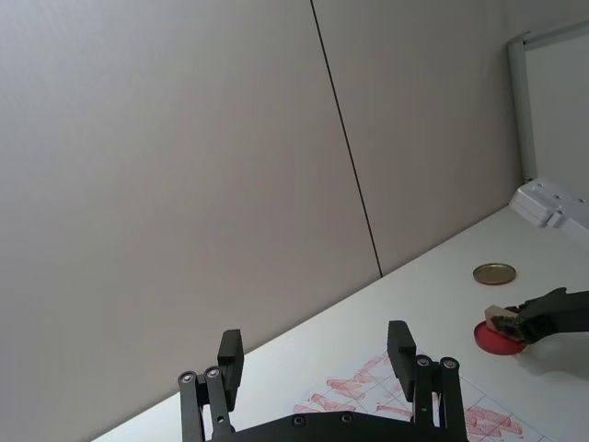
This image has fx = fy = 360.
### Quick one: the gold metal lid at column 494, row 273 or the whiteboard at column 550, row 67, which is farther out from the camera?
The whiteboard.

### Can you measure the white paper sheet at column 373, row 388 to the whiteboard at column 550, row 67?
Approximately 29.6 inches.

